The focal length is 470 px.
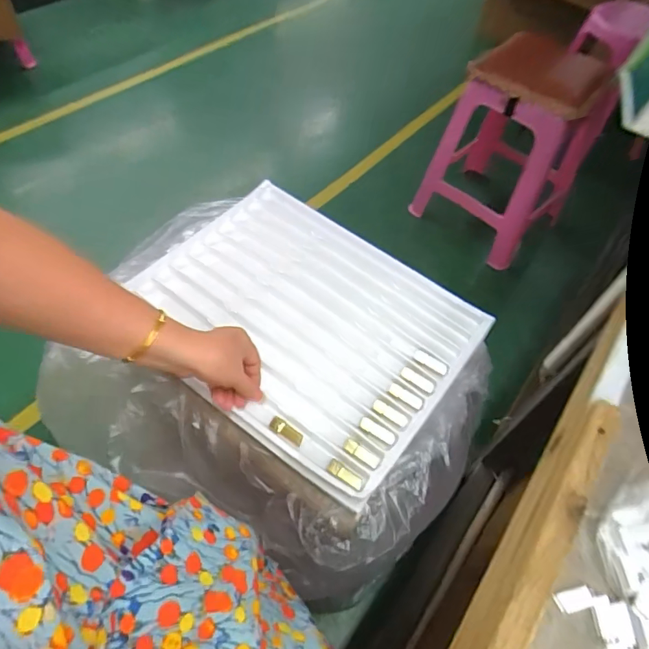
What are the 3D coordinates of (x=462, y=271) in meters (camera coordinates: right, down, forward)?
(0.427, -0.163, 1.443)

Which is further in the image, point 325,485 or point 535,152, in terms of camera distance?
point 535,152

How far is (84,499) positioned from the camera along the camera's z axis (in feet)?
1.02

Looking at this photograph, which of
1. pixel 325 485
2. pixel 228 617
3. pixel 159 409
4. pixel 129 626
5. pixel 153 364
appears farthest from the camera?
pixel 159 409

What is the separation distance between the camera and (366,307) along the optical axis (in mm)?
645

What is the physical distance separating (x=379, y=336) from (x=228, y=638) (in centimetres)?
38.6

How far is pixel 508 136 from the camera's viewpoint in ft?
4.93

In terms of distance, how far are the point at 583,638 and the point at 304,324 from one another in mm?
420

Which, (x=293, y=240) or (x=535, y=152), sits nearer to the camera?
(x=293, y=240)

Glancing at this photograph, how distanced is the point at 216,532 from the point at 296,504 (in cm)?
16.7

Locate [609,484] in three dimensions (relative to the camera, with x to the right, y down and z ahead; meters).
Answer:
(0.202, 0.114, 0.331)

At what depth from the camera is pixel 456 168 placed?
5.322 ft

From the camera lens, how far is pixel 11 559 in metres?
0.20

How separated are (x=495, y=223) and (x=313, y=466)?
1.09 meters

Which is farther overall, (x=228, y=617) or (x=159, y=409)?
(x=159, y=409)

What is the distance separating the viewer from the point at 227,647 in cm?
30.7

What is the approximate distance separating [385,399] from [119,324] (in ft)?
1.01

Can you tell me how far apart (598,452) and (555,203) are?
1.38 m

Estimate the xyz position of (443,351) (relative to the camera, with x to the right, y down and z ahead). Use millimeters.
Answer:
(152, 34, 598)

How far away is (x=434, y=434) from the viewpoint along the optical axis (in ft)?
1.83

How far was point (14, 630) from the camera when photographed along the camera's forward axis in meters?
0.20

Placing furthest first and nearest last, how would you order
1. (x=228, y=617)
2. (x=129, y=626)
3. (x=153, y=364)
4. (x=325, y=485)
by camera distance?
(x=325, y=485) → (x=153, y=364) → (x=228, y=617) → (x=129, y=626)

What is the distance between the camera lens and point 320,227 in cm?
70.8
